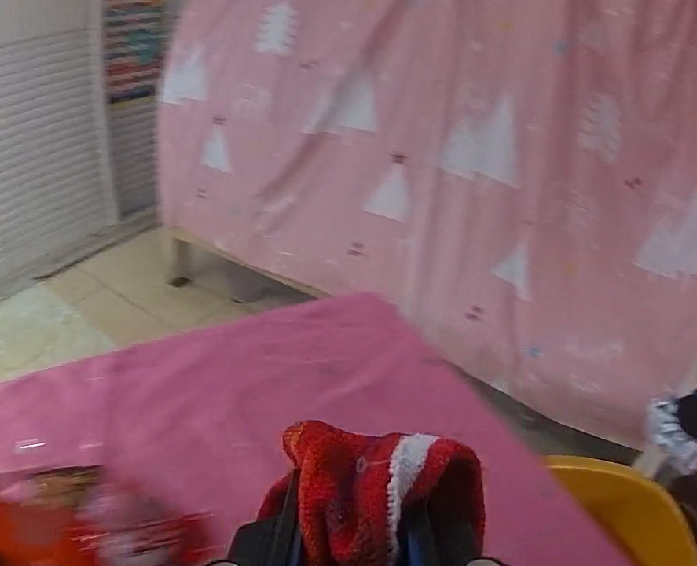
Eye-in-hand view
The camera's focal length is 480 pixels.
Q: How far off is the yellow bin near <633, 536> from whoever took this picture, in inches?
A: 15.4 inches.
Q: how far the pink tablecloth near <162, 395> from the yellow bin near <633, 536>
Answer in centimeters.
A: 47.7 centimeters.
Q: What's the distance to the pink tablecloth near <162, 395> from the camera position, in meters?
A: 0.297 meters.
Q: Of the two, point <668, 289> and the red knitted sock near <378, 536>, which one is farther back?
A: Point <668, 289>.
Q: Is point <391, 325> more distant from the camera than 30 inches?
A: No.
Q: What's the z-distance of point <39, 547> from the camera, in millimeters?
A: 150 millimeters.
